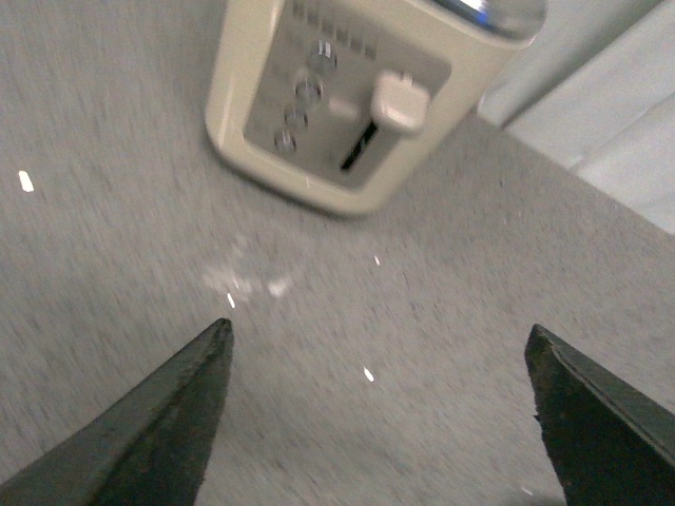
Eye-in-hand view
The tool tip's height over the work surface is 16.7cm.
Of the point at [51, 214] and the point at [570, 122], the point at [570, 122] is higher.
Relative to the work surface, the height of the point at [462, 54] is 17.2cm.
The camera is 25.1cm above the work surface.
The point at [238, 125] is 8.3cm above the work surface.
